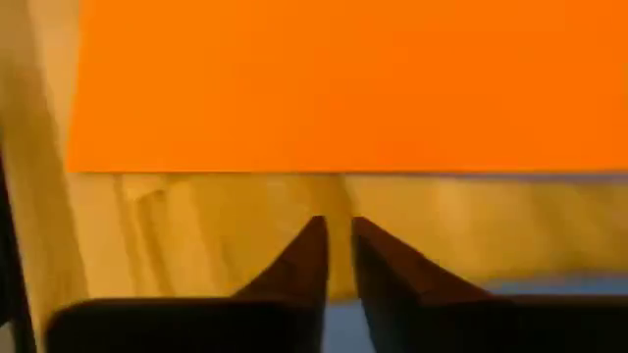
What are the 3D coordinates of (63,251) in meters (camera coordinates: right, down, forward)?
(-0.165, 0.048, 0.207)

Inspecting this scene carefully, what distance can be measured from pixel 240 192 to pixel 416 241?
96mm

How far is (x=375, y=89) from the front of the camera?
16.3 centimetres

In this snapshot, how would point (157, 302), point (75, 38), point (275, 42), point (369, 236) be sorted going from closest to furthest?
point (157, 302) < point (369, 236) < point (275, 42) < point (75, 38)

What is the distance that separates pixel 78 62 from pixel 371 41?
19.8 cm

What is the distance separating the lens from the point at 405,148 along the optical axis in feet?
0.51

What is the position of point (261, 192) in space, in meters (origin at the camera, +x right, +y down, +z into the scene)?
(-0.029, 0.008, 0.175)

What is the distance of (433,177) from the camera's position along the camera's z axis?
0.15m

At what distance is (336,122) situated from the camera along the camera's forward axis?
0.546ft

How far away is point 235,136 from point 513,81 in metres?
0.14

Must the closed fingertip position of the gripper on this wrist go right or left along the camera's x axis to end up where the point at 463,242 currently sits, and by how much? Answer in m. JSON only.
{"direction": "right", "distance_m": 0.058}

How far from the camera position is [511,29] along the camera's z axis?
0.15 metres

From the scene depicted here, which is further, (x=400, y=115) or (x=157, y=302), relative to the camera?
(x=400, y=115)

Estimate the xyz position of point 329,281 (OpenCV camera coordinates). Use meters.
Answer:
(0.007, 0.052, 0.161)

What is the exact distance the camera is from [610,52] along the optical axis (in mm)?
137

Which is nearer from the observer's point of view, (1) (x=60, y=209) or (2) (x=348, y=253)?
(2) (x=348, y=253)

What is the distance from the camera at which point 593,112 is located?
0.14m

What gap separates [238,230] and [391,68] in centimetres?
11.8

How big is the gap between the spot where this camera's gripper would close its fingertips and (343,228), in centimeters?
5.3

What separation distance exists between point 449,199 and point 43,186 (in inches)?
10.12

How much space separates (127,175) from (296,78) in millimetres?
122

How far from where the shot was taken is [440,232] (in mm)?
150

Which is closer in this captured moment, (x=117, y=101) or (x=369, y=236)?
(x=369, y=236)

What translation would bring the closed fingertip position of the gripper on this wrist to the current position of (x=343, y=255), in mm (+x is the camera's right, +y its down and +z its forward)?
(4, 20, 52)

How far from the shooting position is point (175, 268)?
185mm

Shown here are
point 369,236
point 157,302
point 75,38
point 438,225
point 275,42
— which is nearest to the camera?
point 157,302

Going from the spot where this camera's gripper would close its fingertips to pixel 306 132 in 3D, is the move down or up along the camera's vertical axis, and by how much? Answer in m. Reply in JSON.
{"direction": "up", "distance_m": 0.043}
